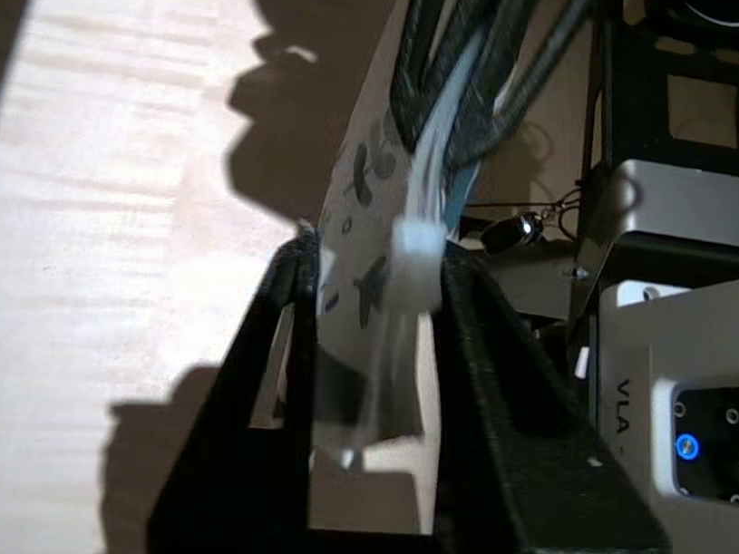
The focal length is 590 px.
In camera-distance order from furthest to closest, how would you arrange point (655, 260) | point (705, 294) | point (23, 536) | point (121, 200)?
point (655, 260), point (705, 294), point (121, 200), point (23, 536)

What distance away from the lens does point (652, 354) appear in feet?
1.162

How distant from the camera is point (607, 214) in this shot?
412 mm

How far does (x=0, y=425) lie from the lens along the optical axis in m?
0.199

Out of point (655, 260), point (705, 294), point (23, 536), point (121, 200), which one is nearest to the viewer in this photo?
point (23, 536)

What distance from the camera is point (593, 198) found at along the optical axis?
1.417ft

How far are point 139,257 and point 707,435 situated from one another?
0.381 m

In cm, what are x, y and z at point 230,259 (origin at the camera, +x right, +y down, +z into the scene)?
(-5.7, -0.7, 23.8)

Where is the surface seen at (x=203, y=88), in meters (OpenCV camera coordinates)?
(-0.072, -0.082, 0.251)

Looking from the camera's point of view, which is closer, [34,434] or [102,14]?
[34,434]

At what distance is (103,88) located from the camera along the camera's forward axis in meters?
0.238

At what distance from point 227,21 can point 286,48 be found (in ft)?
0.096

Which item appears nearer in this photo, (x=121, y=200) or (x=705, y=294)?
(x=121, y=200)

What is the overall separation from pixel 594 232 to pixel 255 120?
0.270 meters

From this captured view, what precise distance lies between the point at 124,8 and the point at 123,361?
153mm

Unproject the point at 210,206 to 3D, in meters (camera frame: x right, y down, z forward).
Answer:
(-0.066, -0.029, 0.240)

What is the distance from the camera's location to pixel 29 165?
0.223m

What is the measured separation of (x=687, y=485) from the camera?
40.1cm

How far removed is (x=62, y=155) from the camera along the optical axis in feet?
0.745

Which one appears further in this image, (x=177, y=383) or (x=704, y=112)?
(x=704, y=112)

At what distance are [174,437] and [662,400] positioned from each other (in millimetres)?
273

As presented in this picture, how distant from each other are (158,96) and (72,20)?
0.049 metres

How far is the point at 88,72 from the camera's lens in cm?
23.8
